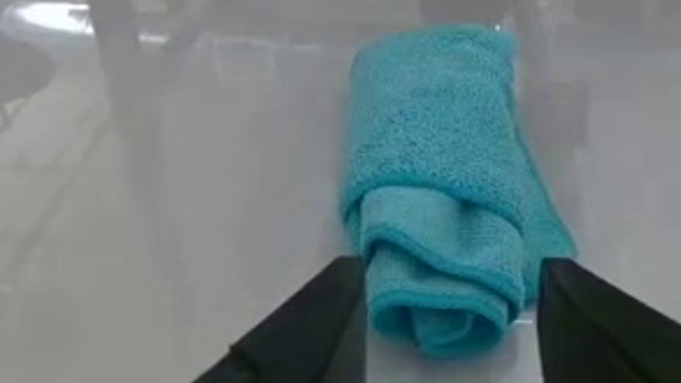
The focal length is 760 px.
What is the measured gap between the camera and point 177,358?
25.9 centimetres

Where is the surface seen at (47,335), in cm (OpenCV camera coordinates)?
(-10.1, 5.0, 27.0)

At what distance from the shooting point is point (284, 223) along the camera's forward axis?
31.0 centimetres

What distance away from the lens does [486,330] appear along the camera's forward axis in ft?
0.831

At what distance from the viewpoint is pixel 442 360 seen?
0.250 metres

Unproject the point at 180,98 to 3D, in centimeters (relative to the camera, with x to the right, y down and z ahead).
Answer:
(-8.2, -4.9, 39.4)

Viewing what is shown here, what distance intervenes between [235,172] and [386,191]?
9.8cm

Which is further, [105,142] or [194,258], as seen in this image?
[105,142]

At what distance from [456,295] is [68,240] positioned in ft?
0.533

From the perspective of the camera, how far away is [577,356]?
8.8 centimetres

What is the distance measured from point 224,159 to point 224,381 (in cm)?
28.3

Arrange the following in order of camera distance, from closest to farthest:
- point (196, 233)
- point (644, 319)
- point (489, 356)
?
point (644, 319) → point (489, 356) → point (196, 233)

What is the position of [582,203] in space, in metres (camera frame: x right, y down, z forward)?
(0.101, 0.005, 0.308)

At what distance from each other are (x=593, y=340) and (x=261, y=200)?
0.815ft

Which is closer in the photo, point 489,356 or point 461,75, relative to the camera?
point 489,356

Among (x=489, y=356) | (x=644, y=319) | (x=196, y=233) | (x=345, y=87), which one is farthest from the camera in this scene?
(x=345, y=87)

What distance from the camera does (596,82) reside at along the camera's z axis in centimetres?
38.3

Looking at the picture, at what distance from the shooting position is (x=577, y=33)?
1.399 ft

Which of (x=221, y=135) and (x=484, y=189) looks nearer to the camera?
(x=484, y=189)

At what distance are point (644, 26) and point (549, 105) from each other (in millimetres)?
111

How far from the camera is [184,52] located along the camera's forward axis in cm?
43.4

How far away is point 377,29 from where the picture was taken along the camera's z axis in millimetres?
446

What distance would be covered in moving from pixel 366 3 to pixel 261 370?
0.425 m
